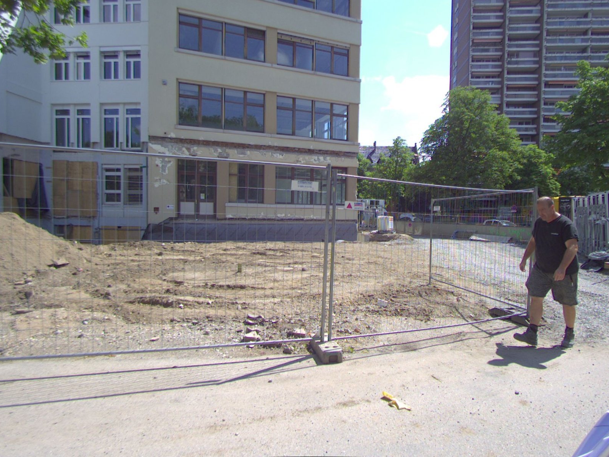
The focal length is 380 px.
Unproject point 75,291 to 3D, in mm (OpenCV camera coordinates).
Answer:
(-4242, 1122, 7148)

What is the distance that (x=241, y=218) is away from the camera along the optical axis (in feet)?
76.2

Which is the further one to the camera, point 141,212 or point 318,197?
point 318,197

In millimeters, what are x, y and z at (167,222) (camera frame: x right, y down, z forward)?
(-7792, -350, 21751)

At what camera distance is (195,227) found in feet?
72.9

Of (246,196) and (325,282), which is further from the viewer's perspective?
(246,196)

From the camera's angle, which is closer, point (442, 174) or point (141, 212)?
point (141, 212)

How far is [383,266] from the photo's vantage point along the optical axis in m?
11.4

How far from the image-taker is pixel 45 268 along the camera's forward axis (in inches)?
343

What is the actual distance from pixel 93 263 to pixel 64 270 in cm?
117

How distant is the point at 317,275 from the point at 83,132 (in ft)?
102

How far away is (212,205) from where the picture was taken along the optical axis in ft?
75.0

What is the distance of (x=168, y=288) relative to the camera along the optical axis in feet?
23.2

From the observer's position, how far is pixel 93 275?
8.90m

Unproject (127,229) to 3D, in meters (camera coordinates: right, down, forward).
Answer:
(-12.68, 0.06, 27.48)

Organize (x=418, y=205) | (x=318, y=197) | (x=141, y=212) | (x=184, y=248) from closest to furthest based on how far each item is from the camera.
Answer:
1. (x=184, y=248)
2. (x=141, y=212)
3. (x=318, y=197)
4. (x=418, y=205)

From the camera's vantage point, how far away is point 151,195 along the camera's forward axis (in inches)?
842

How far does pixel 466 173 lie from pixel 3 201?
34.2m

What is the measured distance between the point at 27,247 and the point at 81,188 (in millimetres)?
21226

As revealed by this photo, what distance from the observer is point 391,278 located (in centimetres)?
912

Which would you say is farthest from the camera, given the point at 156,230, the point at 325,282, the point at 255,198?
the point at 255,198

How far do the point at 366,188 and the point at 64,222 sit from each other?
29.2m

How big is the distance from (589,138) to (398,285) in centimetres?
1996
